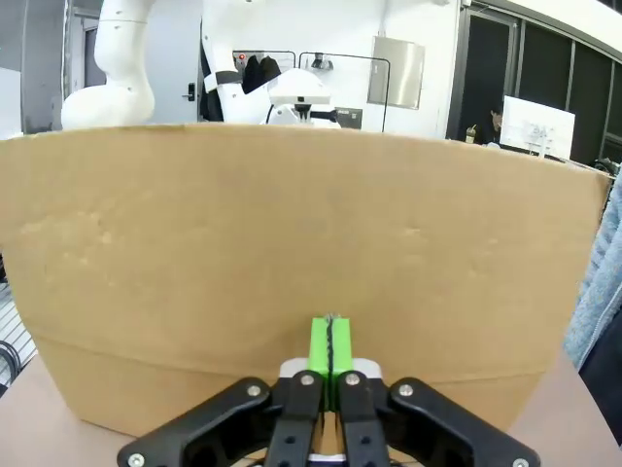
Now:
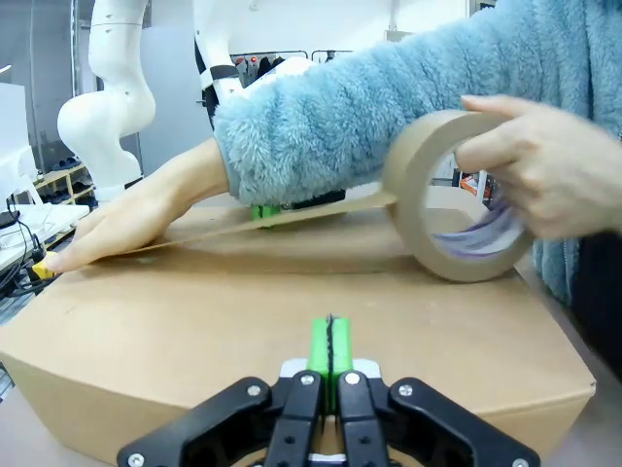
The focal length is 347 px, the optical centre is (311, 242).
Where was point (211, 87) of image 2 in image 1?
[215, 90]
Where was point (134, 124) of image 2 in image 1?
[134, 118]
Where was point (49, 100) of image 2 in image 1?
[36, 86]
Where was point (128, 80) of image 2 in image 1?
[132, 76]
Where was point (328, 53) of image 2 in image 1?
[316, 55]
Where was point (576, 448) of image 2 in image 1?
[540, 429]
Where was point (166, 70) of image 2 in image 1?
[155, 62]
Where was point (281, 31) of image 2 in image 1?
[271, 31]
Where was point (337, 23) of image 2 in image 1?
[327, 26]
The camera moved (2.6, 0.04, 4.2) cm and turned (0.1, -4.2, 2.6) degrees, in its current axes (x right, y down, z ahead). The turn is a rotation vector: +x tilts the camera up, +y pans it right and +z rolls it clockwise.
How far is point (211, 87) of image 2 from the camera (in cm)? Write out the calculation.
Same point in image 1: (215, 90)
Lens distortion: too large to triangulate
Depth ~ 51.3 cm
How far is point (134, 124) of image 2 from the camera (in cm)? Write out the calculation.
Same point in image 1: (134, 118)
Lens distortion: too large to triangulate
Depth ~ 63.8 cm
